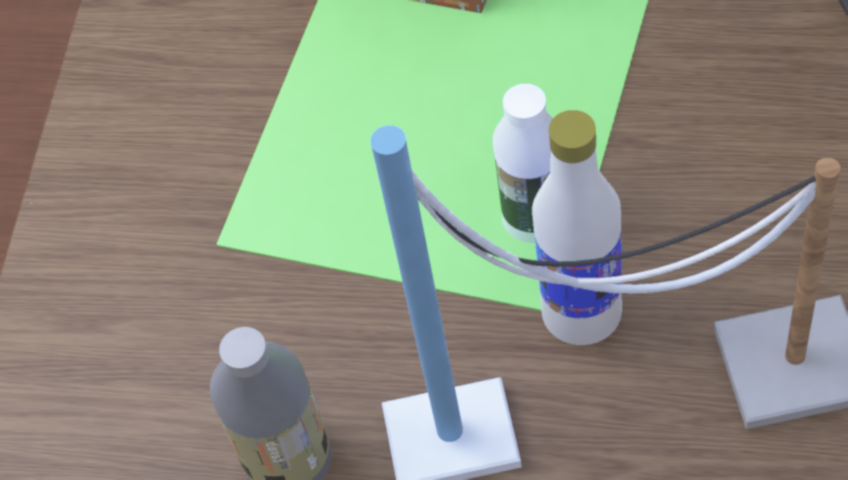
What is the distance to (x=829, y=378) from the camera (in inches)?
46.21

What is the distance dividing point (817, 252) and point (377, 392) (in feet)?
1.144

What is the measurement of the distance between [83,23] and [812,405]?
0.710 m

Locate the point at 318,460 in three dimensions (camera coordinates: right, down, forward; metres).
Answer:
(-0.075, 0.156, 1.167)

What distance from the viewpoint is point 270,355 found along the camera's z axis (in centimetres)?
108.1

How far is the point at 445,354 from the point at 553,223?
11.5cm

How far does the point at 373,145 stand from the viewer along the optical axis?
0.884 metres

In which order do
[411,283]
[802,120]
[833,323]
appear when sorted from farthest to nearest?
1. [802,120]
2. [833,323]
3. [411,283]

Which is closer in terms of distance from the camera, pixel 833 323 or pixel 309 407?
pixel 309 407

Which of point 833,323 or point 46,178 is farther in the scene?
point 46,178

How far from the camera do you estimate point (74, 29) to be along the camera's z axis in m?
1.447

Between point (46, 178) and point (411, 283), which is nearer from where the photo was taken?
point (411, 283)

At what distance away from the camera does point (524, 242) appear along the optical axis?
1277 millimetres

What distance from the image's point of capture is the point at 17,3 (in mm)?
2412

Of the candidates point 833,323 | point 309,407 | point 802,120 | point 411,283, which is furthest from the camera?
point 802,120

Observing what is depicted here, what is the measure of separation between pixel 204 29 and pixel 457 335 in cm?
38.3

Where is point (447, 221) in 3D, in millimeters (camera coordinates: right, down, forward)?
(14, -11, 960)

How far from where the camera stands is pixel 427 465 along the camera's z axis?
117.1cm

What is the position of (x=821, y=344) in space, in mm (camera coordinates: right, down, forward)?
(287, 75, 1189)

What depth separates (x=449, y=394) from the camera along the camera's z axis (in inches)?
44.12

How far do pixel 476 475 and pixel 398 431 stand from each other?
65 millimetres

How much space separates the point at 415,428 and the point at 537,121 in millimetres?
237

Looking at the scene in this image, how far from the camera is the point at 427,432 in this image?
118.5 cm
